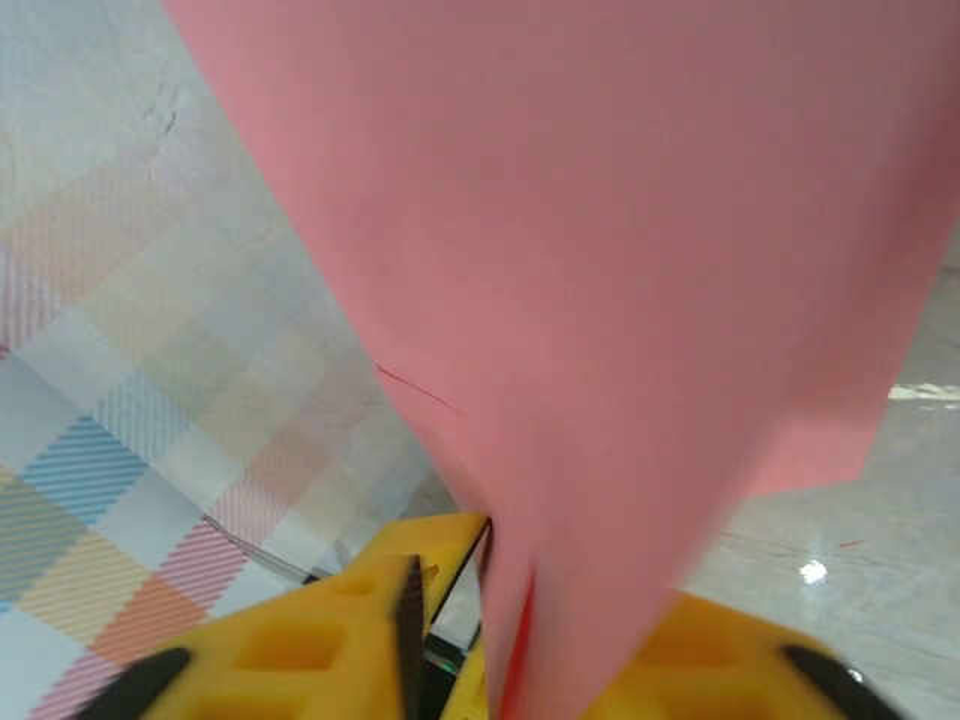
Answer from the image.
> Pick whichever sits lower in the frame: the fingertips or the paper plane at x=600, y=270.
The fingertips
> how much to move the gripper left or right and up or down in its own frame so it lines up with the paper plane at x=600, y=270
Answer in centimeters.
1.7 centimeters right, then 4.6 centimeters up
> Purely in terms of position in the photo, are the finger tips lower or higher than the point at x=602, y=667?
Higher
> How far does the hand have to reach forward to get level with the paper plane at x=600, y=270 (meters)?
About 0.015 meters
